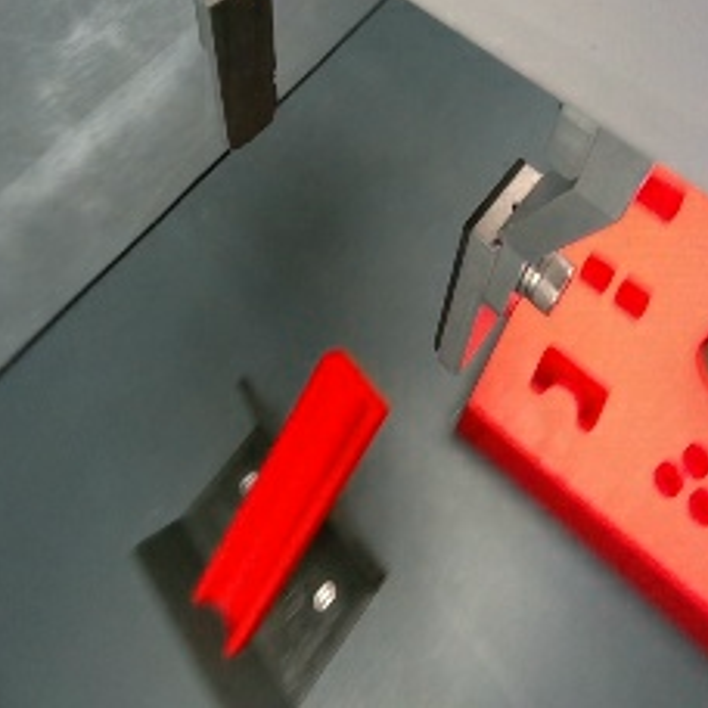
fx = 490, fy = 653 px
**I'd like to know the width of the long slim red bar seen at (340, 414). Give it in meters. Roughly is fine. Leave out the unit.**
0.04

